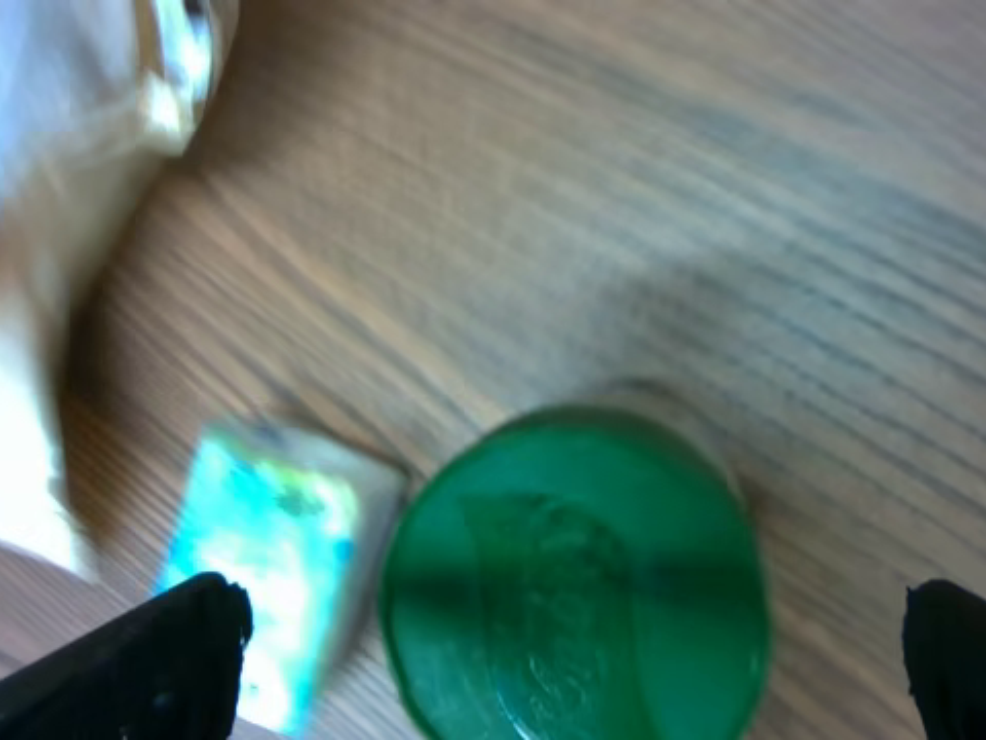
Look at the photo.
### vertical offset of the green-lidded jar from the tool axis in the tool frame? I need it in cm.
Down 1.0 cm.

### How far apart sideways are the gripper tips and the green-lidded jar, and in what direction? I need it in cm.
Left 0.2 cm.

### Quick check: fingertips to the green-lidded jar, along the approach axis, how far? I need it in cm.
1.0 cm.

